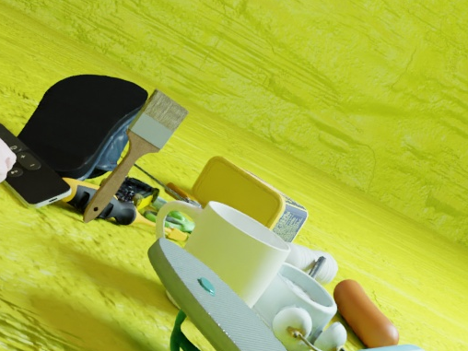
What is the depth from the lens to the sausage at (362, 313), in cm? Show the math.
Edges: (337, 283), (390, 345)
Real span across the view ~ 9.5 cm
Span in pixels = sqrt((390 - 337)**2 + (345 - 283)**2) = 82 px
Focal length ~ 850 px
Depth = focal length * real span / span in pixels = 850 * 9.5 / 82 = 98.5 cm
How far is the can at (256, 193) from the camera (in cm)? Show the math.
Edges: (200, 173), (300, 230)
Real span across the view ~ 16.4 cm
Span in pixels = sqrt((300 - 200)**2 + (230 - 173)**2) = 115 px
Depth = focal length * real span / span in pixels = 850 * 16.4 / 115 = 121.2 cm
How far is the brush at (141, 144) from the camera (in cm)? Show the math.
Edges: (172, 100), (84, 221)
Real span across the view ~ 14.2 cm
Span in pixels = sqrt((172 - 84)**2 + (221 - 100)**2) = 150 px
Depth = focal length * real span / span in pixels = 850 * 14.2 / 150 = 80.5 cm
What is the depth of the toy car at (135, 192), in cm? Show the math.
Edges: (120, 184), (155, 200)
Real span across the view ~ 4.2 cm
Span in pixels = sqrt((155 - 120)**2 + (200 - 184)**2) = 38 px
Depth = focal length * real span / span in pixels = 850 * 4.2 / 38 = 93.9 cm
